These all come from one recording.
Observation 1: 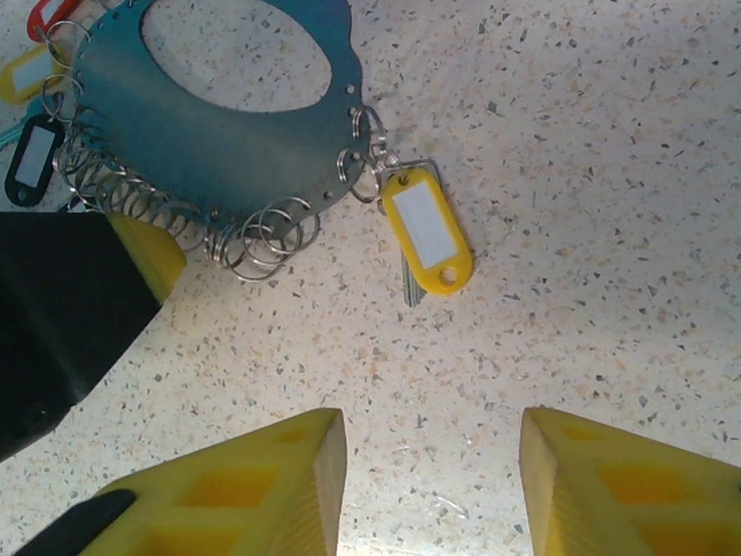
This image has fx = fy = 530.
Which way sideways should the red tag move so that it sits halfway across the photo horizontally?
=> right
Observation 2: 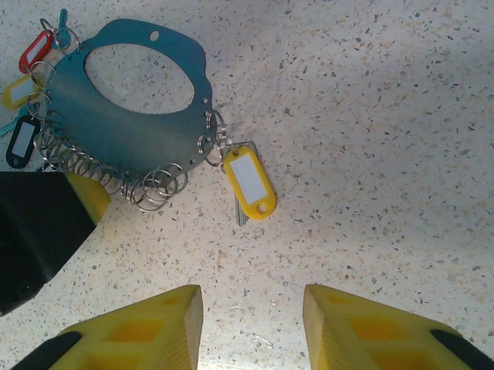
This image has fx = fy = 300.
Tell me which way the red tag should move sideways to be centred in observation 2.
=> right
